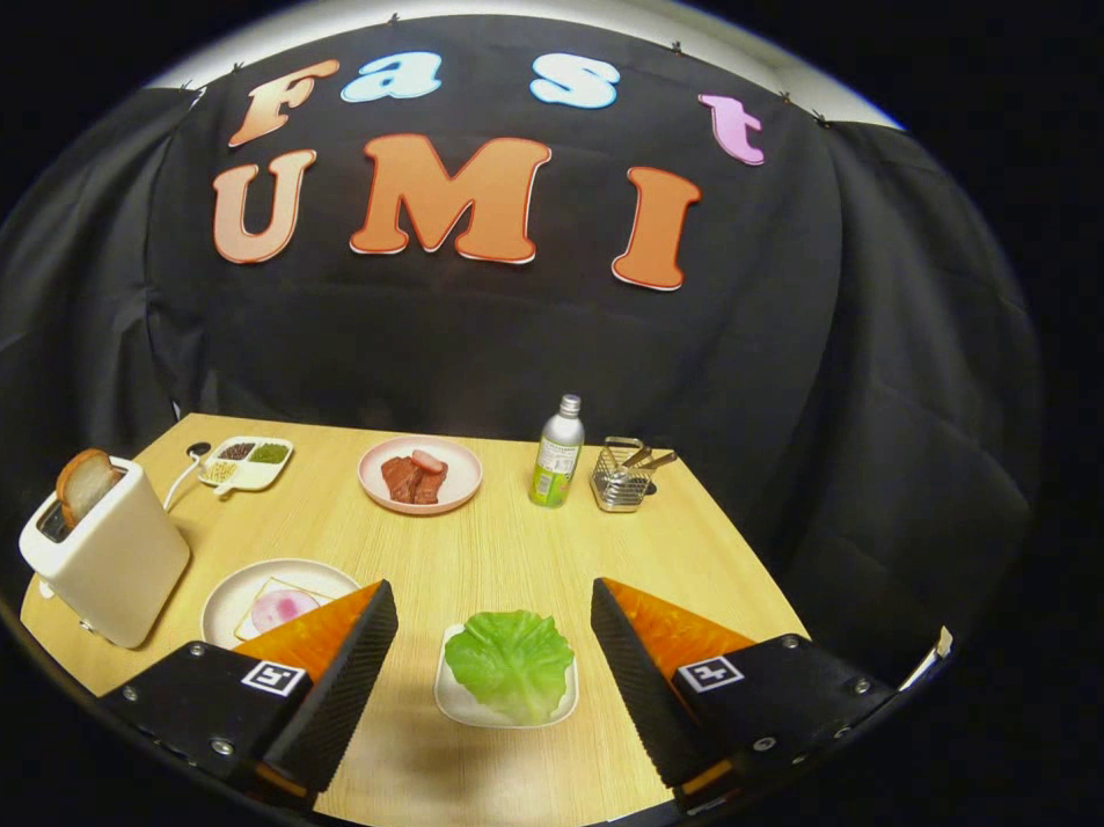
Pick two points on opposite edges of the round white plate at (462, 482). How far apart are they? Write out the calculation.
Physical span: about 21.4 cm
Edge pixels: (358, 475), (482, 475)
Span in the image = 482 - 358 = 124 px
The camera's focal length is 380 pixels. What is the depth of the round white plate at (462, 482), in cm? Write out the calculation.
Depth = focal length * physical span / span in the image = 380 * 21.4 / 124 = 65.6 cm
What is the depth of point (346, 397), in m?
0.847
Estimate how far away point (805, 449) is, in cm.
77.0
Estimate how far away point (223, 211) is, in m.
0.586
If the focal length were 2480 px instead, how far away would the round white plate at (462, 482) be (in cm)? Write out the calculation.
Depth = focal length * physical span / span in the image = 2480 * 21.4 / 124 = 428.0 cm
